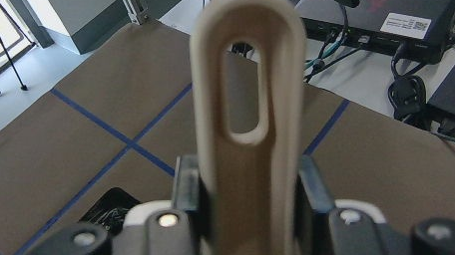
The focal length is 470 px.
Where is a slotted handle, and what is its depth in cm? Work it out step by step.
Pixel: (247, 168)
Edges: (198, 144), (298, 144)
Apparent size = 298 − 198 = 100 px
Actual size ≈ 2.8 cm
Distance from the camera = focal length × actual size / apparent size = 470 × 2.8 / 100 = 13.2 cm
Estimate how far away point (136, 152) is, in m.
0.708
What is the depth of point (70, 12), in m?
2.129
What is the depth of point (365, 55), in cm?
81.9
